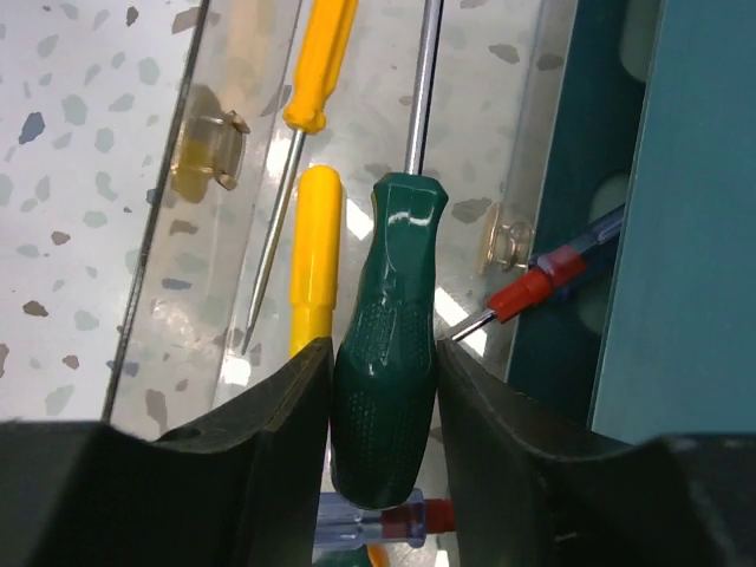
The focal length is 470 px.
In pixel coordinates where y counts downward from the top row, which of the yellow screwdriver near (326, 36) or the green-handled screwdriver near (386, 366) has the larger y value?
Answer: the green-handled screwdriver
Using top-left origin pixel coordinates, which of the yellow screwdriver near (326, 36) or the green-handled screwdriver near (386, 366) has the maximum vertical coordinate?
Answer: the green-handled screwdriver
